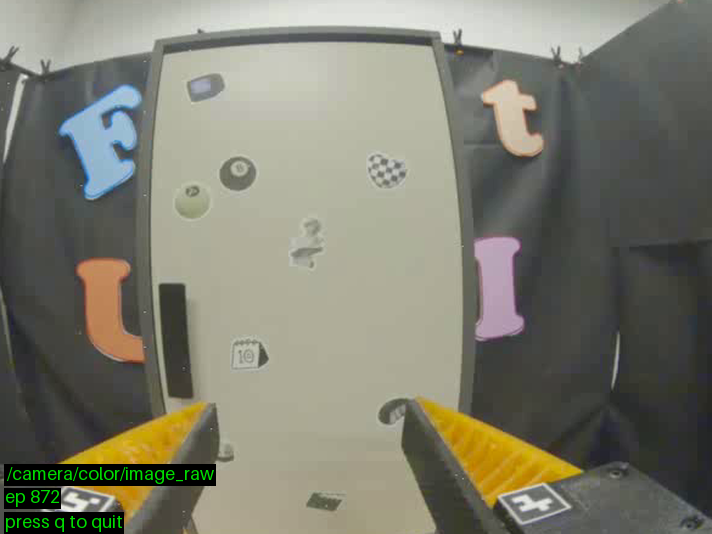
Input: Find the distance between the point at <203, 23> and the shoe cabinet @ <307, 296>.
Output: 71.6 in.
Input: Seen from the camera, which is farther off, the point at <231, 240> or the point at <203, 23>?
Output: The point at <203, 23>.
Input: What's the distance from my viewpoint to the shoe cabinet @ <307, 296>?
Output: 17.3 in.
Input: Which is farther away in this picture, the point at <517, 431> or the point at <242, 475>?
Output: The point at <517, 431>.
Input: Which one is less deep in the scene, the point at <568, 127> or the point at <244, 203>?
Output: The point at <244, 203>.
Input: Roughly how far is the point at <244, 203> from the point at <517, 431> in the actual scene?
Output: 50.9 in.
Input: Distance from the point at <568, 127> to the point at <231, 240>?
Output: 44.3 in.
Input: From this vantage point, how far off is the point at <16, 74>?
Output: 34.7 in.
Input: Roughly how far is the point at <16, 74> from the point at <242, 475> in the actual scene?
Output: 63.8 in.
